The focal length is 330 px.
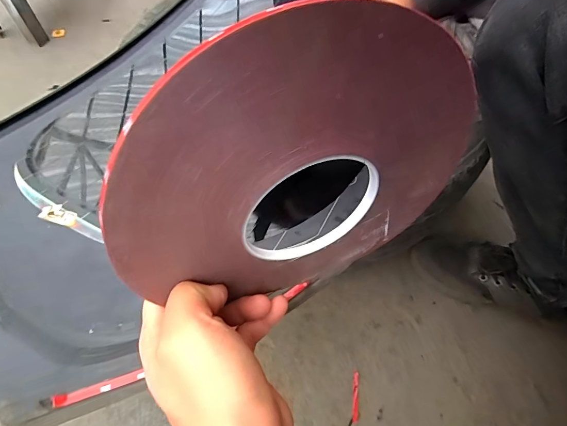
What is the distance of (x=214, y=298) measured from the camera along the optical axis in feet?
0.604

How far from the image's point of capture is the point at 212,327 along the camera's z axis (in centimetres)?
15.8

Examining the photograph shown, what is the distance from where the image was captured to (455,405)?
452 millimetres

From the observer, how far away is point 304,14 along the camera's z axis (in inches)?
4.25

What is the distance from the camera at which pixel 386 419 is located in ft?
1.457

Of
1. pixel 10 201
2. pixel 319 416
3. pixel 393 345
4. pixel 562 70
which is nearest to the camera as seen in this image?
pixel 562 70

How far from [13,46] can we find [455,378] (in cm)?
123.6

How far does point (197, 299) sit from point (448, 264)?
0.454 m

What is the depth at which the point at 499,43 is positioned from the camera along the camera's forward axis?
0.262 metres

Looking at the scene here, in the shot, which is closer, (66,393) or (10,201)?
(66,393)

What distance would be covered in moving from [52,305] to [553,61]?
405 mm

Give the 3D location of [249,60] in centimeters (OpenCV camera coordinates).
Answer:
(-1.1, -5.2, 11.2)

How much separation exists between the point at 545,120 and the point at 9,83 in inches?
41.98

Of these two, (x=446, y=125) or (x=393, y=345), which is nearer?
(x=446, y=125)

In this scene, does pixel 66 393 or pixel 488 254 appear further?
pixel 488 254

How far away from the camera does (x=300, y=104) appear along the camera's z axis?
0.420 feet

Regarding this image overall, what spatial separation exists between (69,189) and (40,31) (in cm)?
81.7

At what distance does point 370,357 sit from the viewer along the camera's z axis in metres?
0.482

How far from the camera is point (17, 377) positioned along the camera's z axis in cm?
21.1

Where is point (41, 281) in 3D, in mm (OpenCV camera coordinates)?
(-192, 54, 262)

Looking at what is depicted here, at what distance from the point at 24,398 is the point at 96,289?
0.260 ft

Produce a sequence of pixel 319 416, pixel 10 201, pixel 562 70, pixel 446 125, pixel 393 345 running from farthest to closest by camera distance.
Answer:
pixel 393 345 → pixel 319 416 → pixel 10 201 → pixel 562 70 → pixel 446 125

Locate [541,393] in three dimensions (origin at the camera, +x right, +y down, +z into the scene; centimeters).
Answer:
(34.5, 24.0, 45.8)
